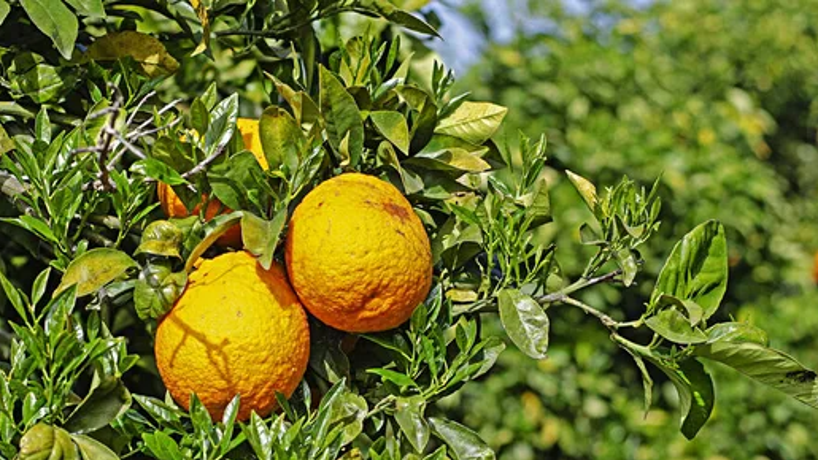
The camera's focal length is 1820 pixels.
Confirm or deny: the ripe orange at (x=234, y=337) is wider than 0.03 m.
yes
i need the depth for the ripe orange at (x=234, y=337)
Approximately 0.927 m.
